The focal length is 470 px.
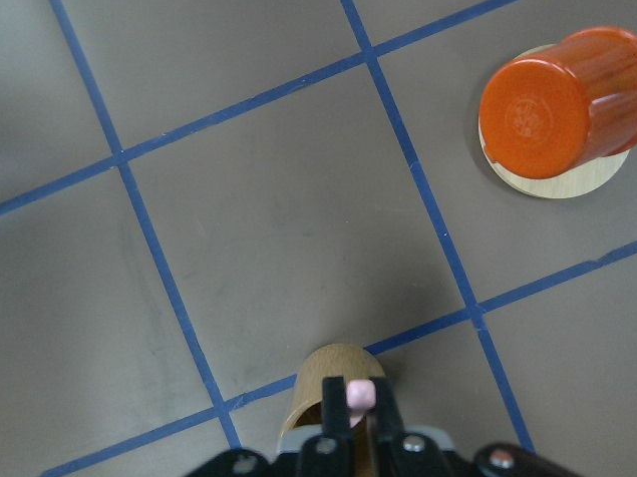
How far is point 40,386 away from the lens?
0.420 meters

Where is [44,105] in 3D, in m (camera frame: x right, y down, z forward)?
(-0.245, -0.119, 0.417)

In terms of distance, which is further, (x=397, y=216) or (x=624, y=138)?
(x=397, y=216)

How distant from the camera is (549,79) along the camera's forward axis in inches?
9.19

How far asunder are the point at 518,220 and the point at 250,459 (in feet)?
1.165

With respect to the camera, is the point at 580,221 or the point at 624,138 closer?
the point at 624,138

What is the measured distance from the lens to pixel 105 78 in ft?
1.358

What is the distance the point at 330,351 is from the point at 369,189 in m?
0.141

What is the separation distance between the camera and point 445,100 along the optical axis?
402 millimetres

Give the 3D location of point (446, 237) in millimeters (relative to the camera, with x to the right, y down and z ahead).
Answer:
(111, 0, 403)

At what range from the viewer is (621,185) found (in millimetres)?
396

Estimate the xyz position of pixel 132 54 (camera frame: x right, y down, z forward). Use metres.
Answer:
(-0.164, -0.163, 0.413)

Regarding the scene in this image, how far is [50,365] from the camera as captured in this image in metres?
0.419

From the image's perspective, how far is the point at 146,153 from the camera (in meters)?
0.413

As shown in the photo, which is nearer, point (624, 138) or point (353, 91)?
point (624, 138)

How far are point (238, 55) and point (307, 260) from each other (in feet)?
0.621

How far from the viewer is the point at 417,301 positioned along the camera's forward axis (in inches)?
15.92

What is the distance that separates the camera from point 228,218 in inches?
16.17

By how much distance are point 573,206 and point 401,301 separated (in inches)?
6.58

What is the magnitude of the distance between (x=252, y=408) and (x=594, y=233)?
33.3 cm

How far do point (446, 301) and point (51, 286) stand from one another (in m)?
0.350
